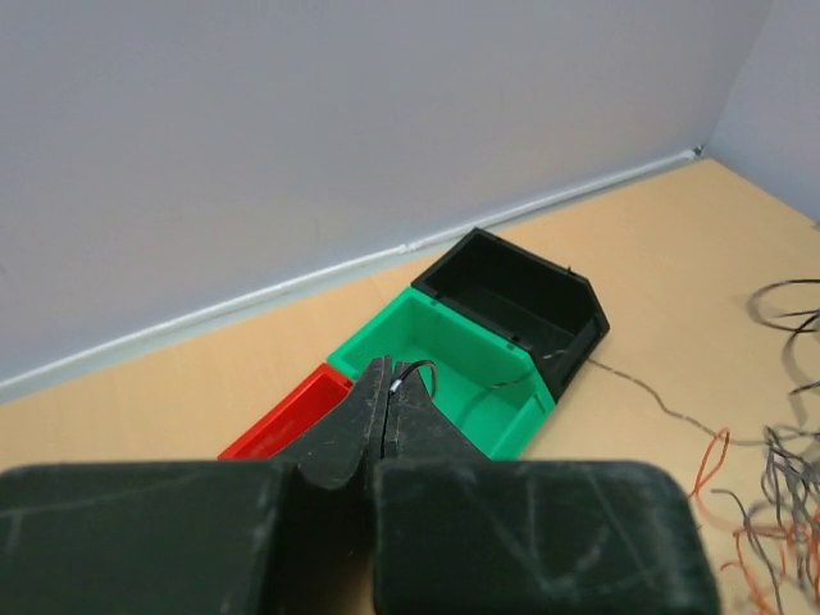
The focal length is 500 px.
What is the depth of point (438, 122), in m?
0.565
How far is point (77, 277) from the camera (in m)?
0.497
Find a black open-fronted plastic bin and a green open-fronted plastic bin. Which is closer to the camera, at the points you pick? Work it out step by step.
Black open-fronted plastic bin: at (533, 301), depth ≈ 57.4 cm
Green open-fronted plastic bin: at (493, 396), depth ≈ 51.1 cm
Compare the depths: 51.1 < 57.4
Answer: green open-fronted plastic bin
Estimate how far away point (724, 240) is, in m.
0.670
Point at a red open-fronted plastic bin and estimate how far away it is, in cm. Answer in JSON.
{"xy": [326, 387], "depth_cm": 45.1}
